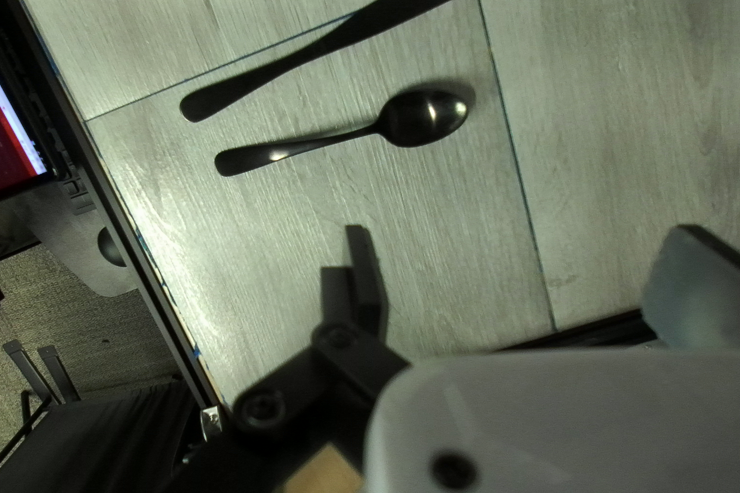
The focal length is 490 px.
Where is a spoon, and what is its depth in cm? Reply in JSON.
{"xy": [422, 115], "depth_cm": 36.2}
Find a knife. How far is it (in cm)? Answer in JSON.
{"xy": [355, 33], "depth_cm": 35.8}
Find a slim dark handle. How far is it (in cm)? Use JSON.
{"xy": [239, 159], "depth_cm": 39.1}
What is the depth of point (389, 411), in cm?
7.7
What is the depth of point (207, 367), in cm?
46.6
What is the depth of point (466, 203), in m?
0.401
